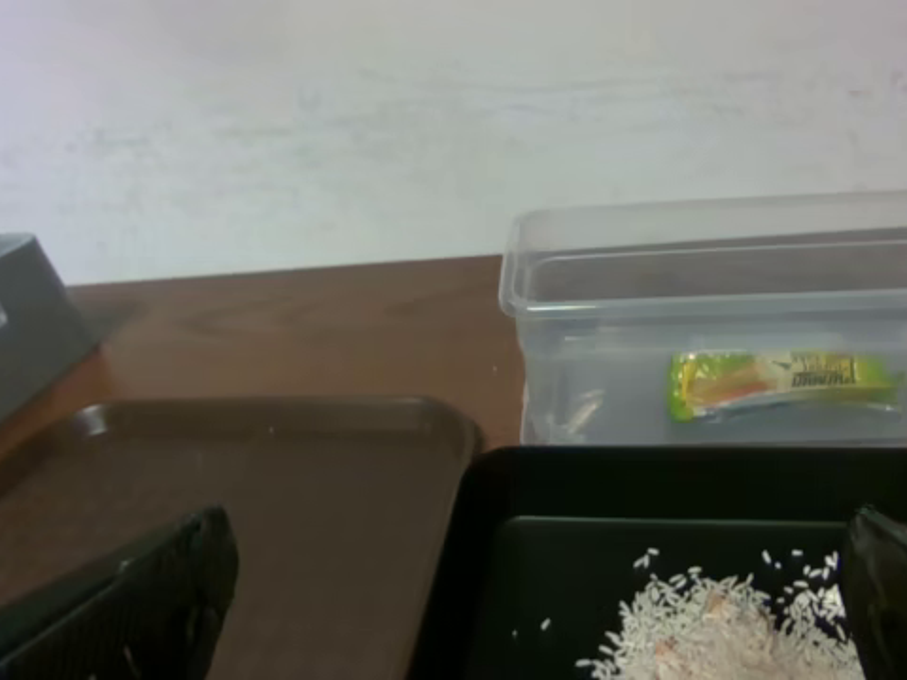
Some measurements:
The left-right offset of the green-and-orange wrapper at (785, 380) with respect to the end effector is 14 cm right.
The distance from the camera to the green-and-orange wrapper at (785, 380) comes out to 35 cm.
